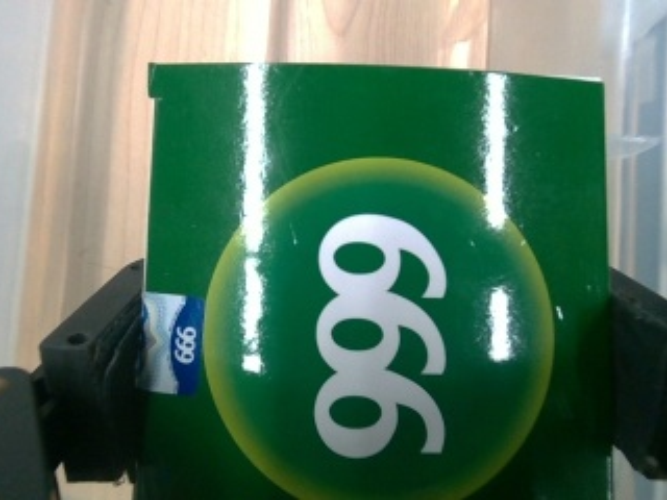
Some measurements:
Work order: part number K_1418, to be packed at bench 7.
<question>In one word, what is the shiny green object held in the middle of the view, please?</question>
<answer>Box</answer>
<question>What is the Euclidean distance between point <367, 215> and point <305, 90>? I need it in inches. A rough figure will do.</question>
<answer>1 inch</answer>
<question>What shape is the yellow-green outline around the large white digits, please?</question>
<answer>A circle</answer>
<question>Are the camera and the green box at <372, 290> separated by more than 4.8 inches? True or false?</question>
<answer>false</answer>
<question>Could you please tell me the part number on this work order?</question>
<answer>The part number is K_1418.</answer>
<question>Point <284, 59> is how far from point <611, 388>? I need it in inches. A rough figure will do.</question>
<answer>7 inches</answer>
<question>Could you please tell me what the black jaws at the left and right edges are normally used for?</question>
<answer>Gripping and holding objects</answer>
